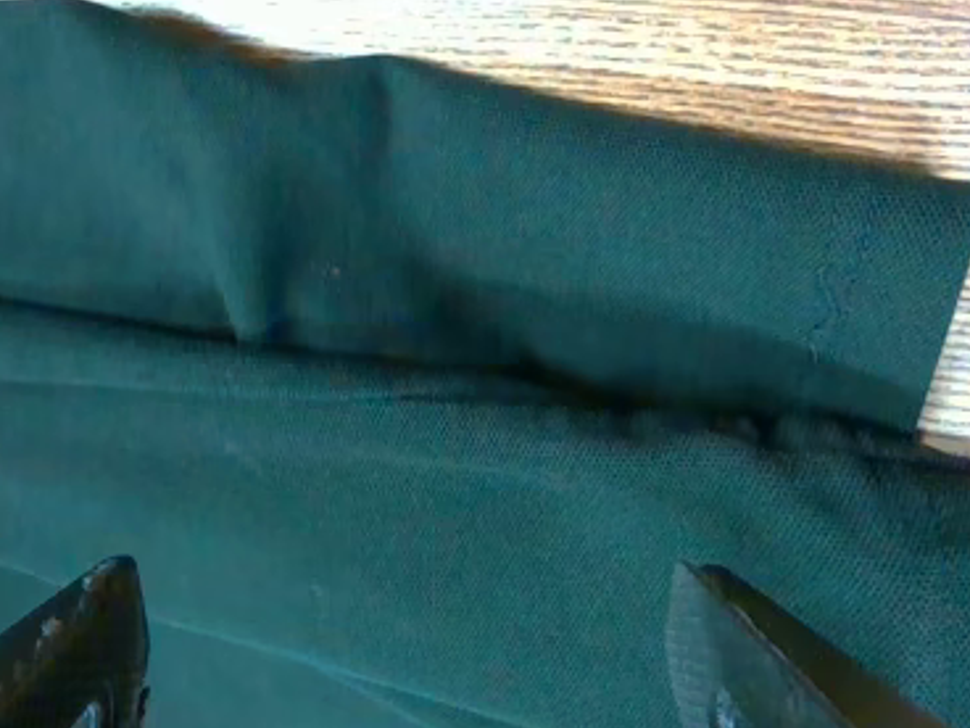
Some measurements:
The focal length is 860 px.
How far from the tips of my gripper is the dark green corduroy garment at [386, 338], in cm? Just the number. 8.6
